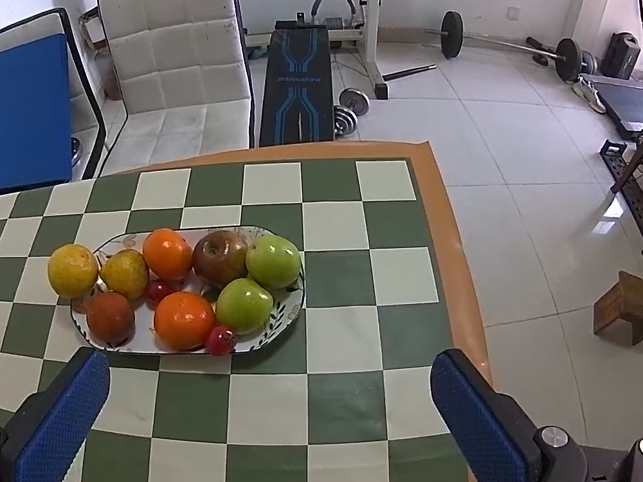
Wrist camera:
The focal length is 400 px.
Query: I'm wondering how far the small red fruit at pixel 219,342 is from the plate at pixel 287,308. Answer in centimetres. Just the number.
Result: 8.7
Query: How wide does the hand have to open to take the dark red apple at pixel 219,256? Answer in centimetres. Just the number.
Result: 5.6
Query: Depth estimate for the dark red apple at pixel 219,256, please. Answer in centimetres. Just the number.
Result: 41.0
